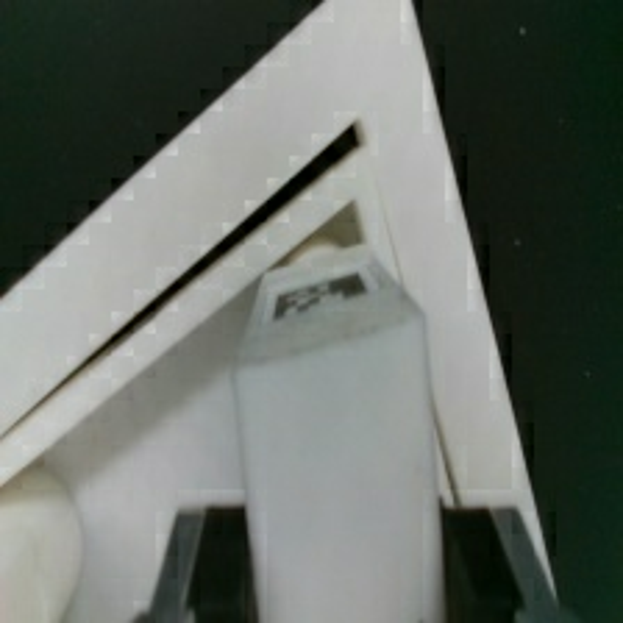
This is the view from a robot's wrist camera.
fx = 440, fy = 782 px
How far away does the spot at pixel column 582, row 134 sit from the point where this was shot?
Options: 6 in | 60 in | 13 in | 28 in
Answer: 6 in
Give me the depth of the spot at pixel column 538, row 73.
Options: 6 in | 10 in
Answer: 6 in
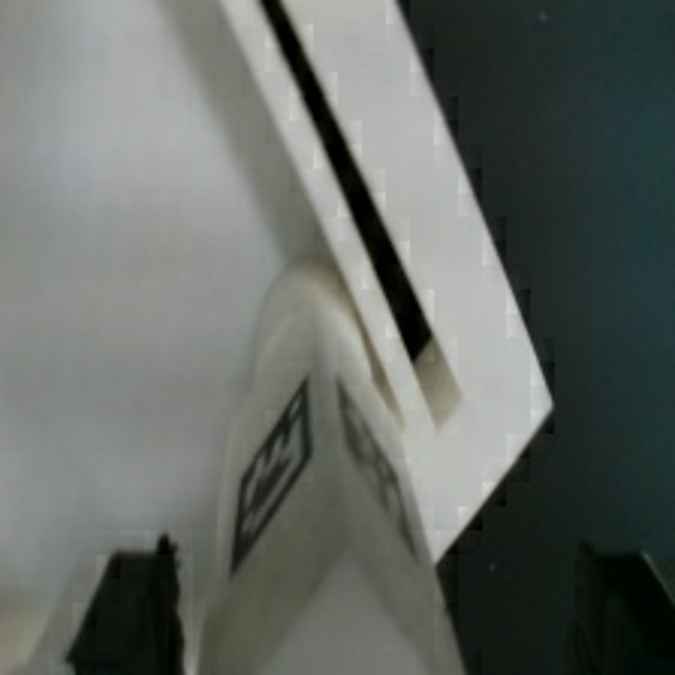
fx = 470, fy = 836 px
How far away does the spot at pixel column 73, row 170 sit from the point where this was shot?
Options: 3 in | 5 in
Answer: 5 in
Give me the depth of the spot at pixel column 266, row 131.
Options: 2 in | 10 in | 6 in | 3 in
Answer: 6 in
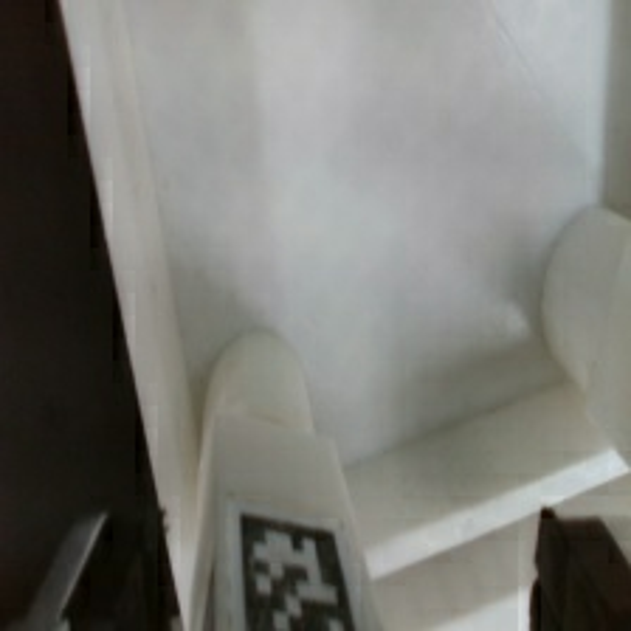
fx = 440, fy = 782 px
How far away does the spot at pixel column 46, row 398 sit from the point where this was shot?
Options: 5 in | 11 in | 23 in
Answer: 5 in
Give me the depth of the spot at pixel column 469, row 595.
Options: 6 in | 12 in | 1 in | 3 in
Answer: 6 in
